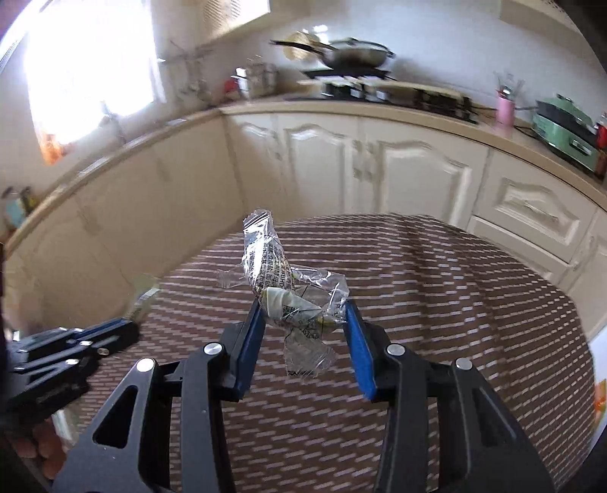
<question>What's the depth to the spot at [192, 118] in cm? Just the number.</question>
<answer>96.4</answer>
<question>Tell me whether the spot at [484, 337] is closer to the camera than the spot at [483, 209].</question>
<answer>yes</answer>
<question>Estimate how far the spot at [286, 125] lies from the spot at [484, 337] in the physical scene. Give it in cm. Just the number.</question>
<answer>95.1</answer>
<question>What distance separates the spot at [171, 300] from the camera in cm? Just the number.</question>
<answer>22.9</answer>
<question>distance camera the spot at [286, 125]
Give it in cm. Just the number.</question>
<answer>86.7</answer>
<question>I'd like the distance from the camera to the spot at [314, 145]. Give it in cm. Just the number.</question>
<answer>83.9</answer>
